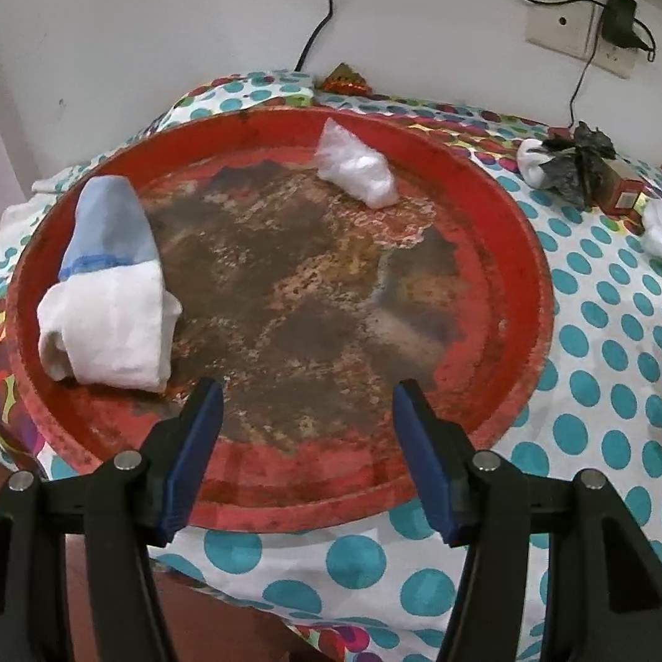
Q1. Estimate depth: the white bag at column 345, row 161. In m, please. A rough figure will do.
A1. The white bag at column 345, row 161 sits about 0.27 m away.

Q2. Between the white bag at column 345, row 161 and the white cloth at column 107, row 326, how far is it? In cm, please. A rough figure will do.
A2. Roughly 19 cm in a straight line.

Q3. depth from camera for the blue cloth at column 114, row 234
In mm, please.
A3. The camera is 209 mm from the blue cloth at column 114, row 234.

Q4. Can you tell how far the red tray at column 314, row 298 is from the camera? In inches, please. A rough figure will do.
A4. The camera is 9 in from the red tray at column 314, row 298.

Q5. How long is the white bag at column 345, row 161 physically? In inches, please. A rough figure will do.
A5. Roughly 3 in at its longest.

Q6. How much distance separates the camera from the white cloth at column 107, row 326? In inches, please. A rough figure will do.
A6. I'd estimate 6 in.

